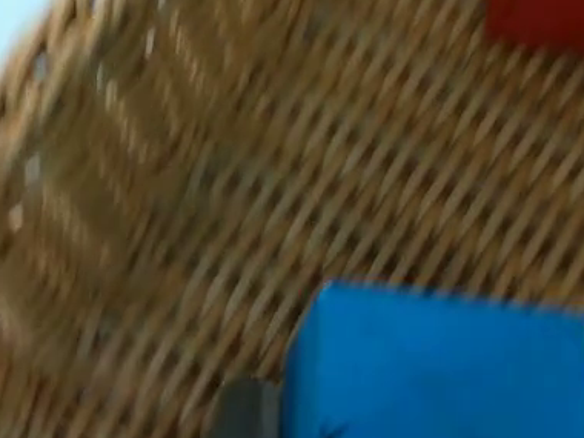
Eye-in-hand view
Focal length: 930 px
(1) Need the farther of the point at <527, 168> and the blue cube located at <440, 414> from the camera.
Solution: The point at <527, 168>.
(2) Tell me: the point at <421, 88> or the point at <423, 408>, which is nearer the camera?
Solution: The point at <423, 408>.
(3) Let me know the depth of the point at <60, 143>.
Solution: 17.8 centimetres.
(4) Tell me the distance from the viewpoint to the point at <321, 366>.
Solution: 16.3 centimetres.
